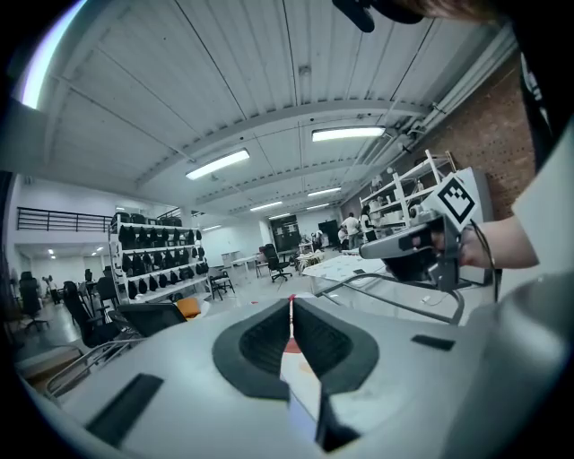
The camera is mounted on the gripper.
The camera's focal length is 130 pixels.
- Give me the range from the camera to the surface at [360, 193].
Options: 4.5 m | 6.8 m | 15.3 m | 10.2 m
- 4.5 m
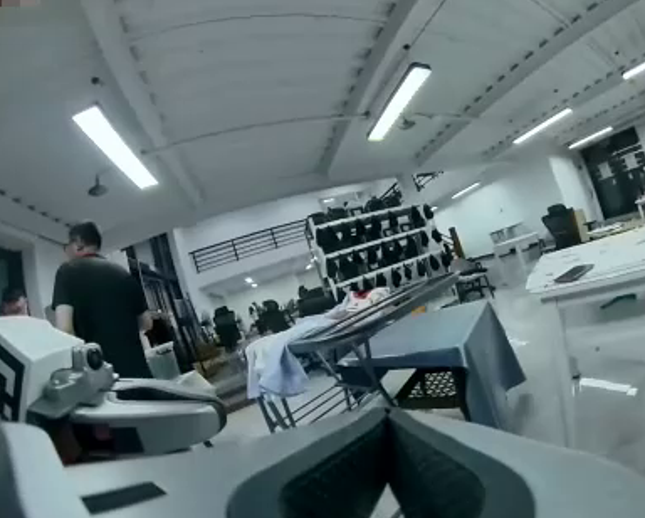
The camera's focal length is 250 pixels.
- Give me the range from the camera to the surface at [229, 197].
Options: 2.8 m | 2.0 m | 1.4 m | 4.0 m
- 4.0 m
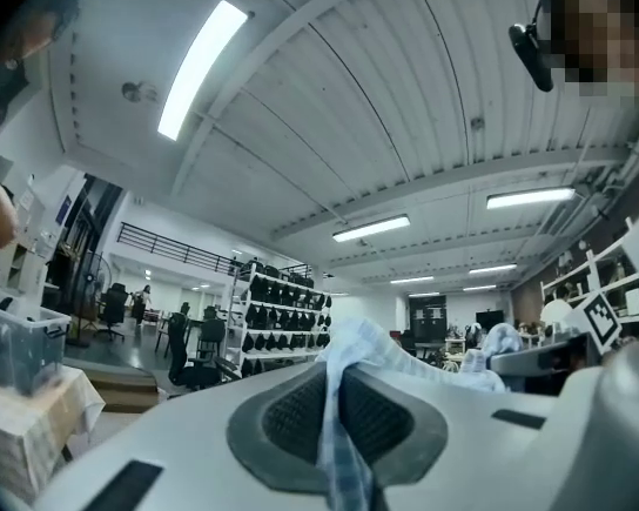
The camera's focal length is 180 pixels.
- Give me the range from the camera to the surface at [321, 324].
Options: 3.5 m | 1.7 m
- 3.5 m
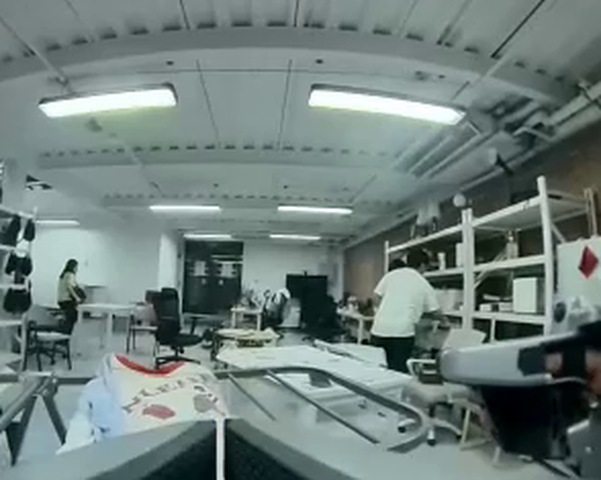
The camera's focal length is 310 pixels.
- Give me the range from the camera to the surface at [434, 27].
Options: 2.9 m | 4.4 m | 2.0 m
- 2.0 m
